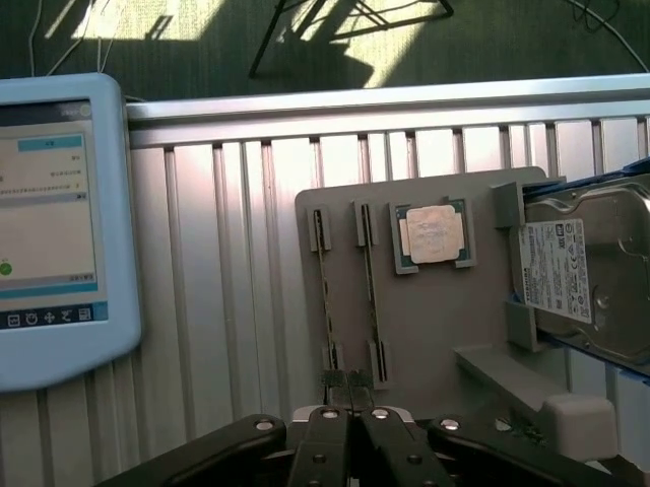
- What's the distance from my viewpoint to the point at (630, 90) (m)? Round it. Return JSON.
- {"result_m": 0.34}
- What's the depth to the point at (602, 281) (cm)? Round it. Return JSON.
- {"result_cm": 22}
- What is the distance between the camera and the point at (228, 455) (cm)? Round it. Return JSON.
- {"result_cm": 9}
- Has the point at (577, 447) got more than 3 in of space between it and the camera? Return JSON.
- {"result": true}
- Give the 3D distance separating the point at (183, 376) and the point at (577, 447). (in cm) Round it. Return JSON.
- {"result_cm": 27}
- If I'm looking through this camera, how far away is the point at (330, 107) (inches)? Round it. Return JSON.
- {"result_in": 13}
